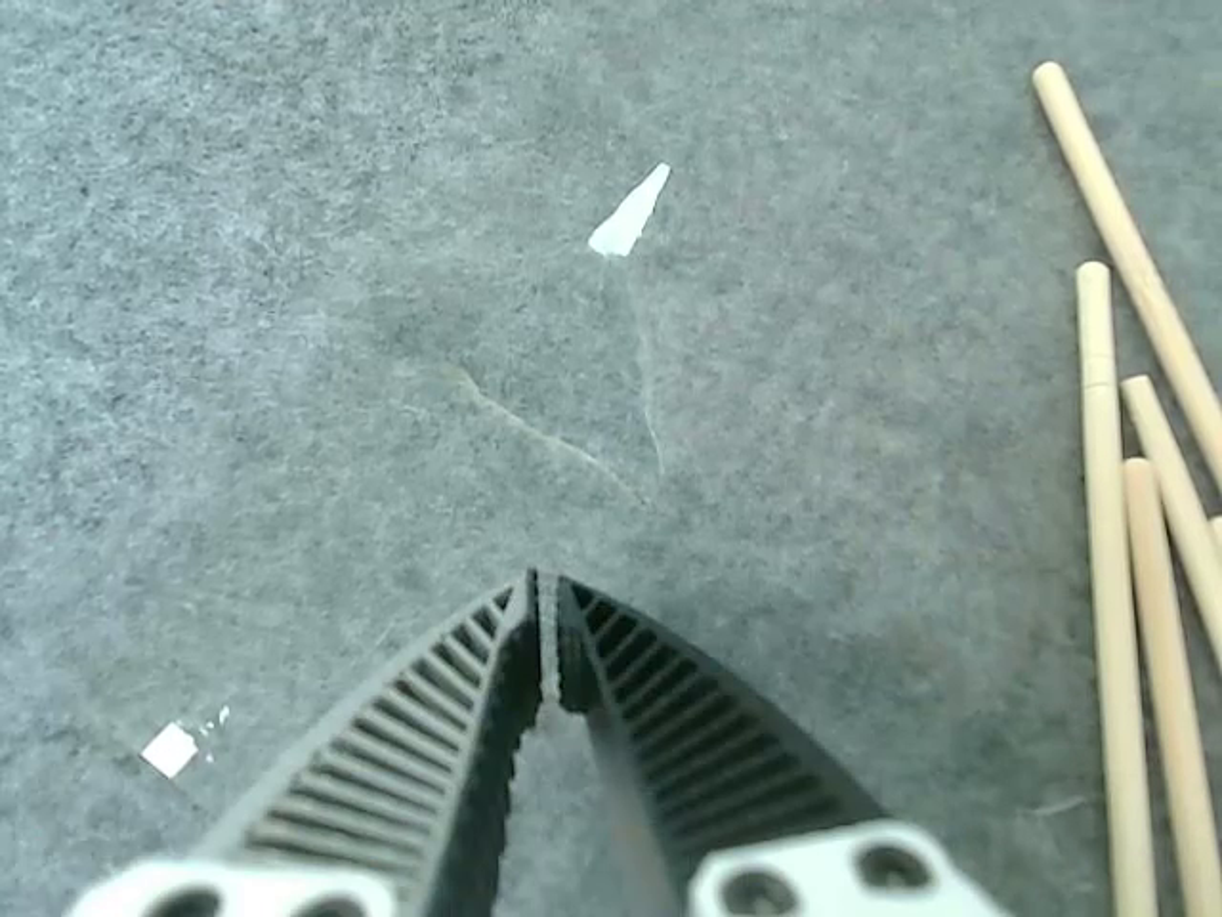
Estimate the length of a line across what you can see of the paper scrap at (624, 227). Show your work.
Actual span ~ 2.1 cm
Opposite edges: (600, 254), (665, 184)
Apparent span = sqrt((665 - 600)**2 + (254 - 184)**2) = 96 px
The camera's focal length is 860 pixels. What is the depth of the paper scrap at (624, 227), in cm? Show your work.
Depth = focal length * actual span / apparent span = 860 * 2.1 / 96 = 18.8 cm
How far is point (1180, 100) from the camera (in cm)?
18.2
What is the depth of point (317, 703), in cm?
15.3
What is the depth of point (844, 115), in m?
0.184
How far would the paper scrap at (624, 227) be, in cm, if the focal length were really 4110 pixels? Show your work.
Depth = focal length * actual span / apparent span = 4110 * 2.1 / 96 = 89.9 cm
